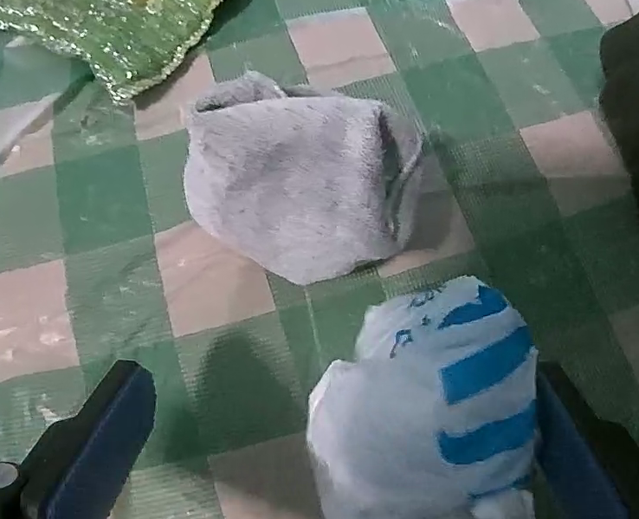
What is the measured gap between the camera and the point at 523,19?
6.91 inches

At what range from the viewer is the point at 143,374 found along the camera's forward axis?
0.110m

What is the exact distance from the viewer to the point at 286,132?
11.2 centimetres

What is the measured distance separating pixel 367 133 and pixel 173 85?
94 millimetres

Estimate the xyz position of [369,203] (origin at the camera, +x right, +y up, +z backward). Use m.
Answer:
(0.011, 0.012, -0.115)

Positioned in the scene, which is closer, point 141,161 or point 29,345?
point 29,345

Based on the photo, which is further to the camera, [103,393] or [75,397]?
[75,397]

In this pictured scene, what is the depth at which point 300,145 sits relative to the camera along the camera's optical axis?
0.113 metres

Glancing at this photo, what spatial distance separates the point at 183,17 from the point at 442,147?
0.336ft

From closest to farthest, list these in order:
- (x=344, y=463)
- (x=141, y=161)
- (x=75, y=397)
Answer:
(x=344, y=463)
(x=75, y=397)
(x=141, y=161)

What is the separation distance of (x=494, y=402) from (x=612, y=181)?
0.102 meters

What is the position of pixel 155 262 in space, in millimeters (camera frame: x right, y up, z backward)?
(-49, -1, -153)

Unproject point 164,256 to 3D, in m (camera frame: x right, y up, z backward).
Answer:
(-0.046, 0.000, -0.153)

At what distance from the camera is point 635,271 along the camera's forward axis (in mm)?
142

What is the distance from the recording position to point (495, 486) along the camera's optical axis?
0.288 ft

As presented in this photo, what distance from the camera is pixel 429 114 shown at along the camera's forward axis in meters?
0.166

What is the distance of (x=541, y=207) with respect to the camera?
0.503 ft

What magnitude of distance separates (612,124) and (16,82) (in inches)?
7.96

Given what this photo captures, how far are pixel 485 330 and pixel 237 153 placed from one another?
0.064 m

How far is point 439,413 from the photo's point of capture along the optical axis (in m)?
0.090

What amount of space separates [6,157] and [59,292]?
0.054 meters

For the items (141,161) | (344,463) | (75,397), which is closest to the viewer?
(344,463)
